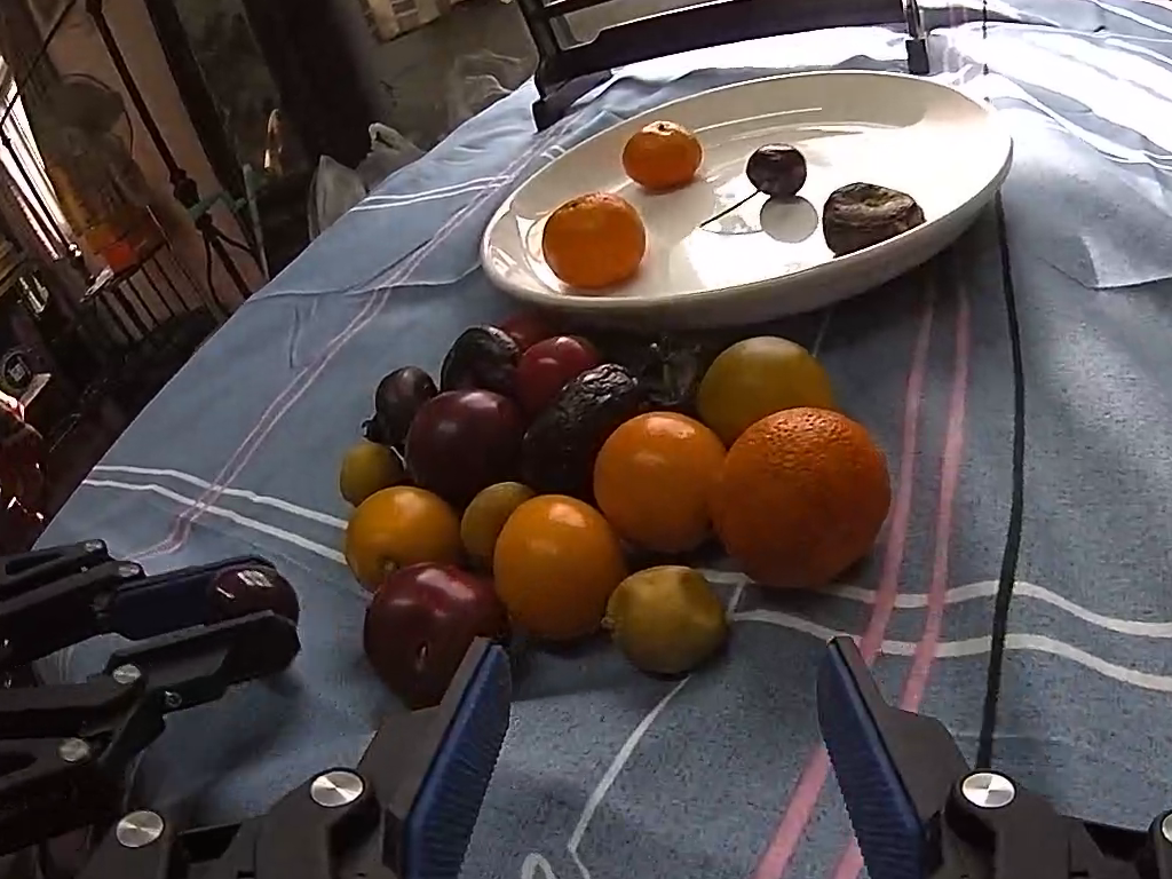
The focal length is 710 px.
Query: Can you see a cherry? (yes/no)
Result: Yes
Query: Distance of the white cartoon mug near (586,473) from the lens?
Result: I don't see the white cartoon mug anywhere in the frame.
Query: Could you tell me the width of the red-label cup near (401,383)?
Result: I can't see the red-label cup here.
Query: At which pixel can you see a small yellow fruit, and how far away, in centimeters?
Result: (665,618), 15.7 centimetres
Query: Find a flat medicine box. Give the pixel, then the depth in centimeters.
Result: I can't spot any flat medicine box.
